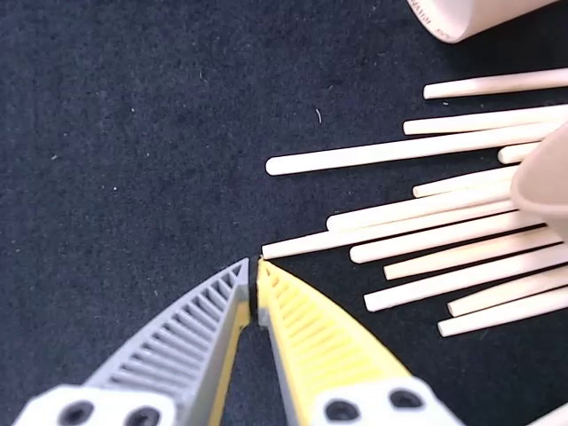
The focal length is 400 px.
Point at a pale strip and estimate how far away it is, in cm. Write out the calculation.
Position in the image: (324, 240)
Endpoints: (263, 253), (511, 202)
Size in pixels = √((511 - 263)² + (253 - 202)²) = 253 px
Physical size ≈ 7.9 cm
Depth = focal length × physical size / size in pixels = 400 × 7.9 / 253 = 12.5 cm
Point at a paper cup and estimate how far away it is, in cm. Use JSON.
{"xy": [453, 19], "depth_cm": 12.9}
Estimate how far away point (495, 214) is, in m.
0.13
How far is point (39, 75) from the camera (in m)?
0.14
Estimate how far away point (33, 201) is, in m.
0.14
